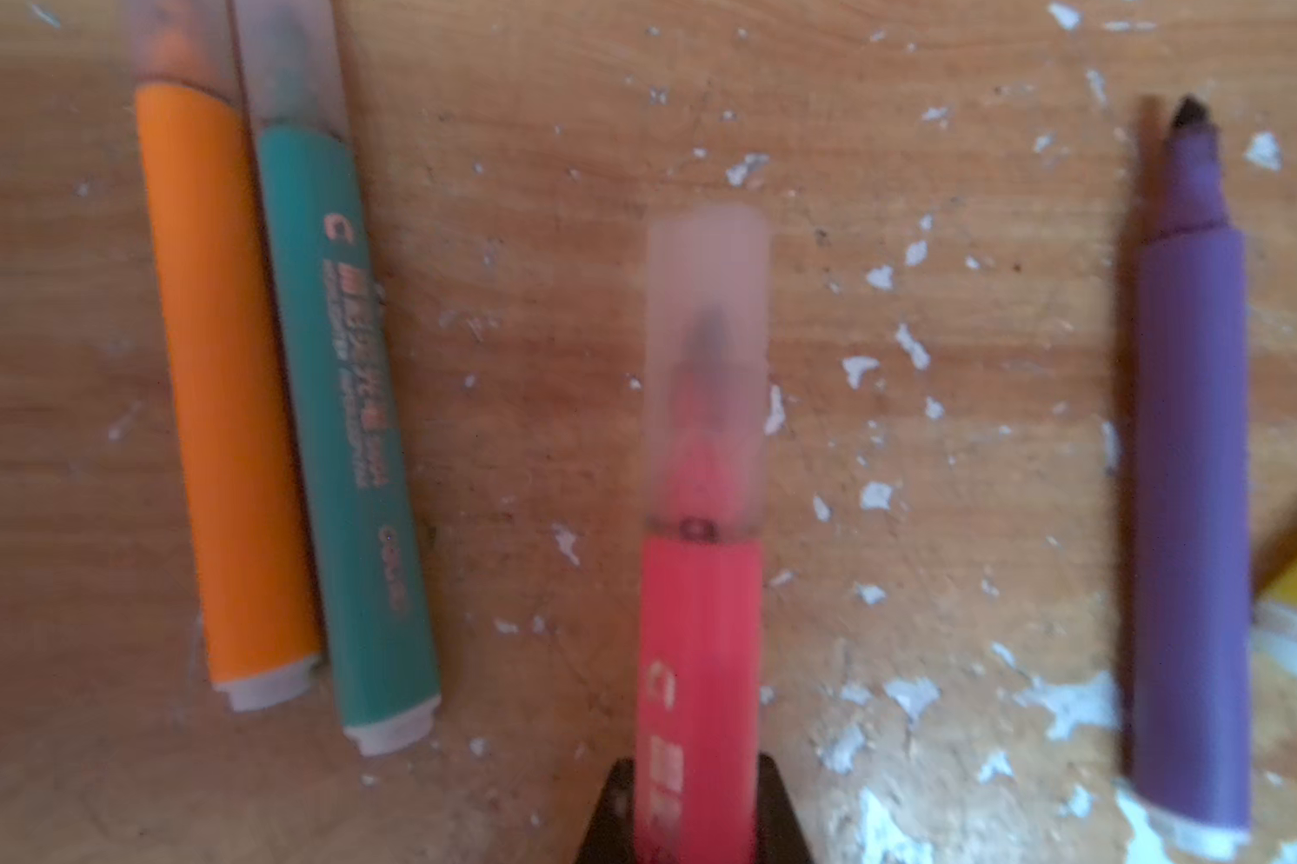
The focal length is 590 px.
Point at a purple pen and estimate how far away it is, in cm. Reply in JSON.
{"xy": [1188, 514], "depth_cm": 10.0}
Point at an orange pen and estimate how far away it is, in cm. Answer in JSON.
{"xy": [228, 388], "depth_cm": 9.6}
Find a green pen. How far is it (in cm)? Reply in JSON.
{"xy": [345, 435], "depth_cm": 9.8}
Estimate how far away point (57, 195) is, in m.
0.111
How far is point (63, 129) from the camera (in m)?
0.112
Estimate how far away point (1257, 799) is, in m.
0.109
